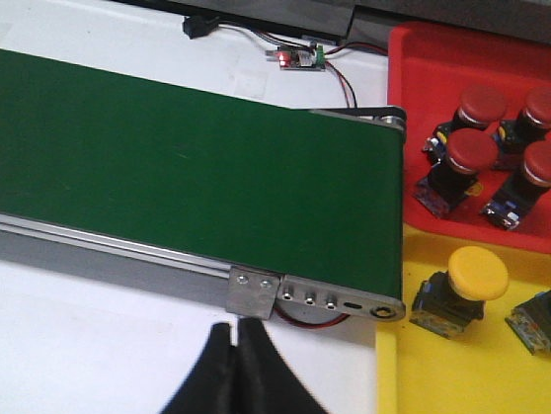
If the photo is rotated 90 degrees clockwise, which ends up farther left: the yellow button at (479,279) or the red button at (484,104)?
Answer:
The yellow button
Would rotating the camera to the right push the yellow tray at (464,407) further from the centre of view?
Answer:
No
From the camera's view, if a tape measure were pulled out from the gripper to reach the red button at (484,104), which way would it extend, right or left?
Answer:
Right
